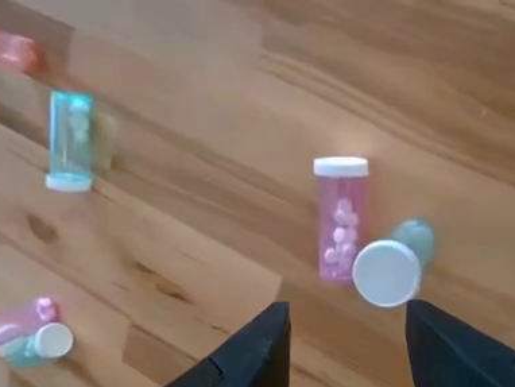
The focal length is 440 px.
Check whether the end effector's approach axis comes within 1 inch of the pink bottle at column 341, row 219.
Yes.
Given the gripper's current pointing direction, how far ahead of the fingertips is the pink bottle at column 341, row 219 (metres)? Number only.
0.132
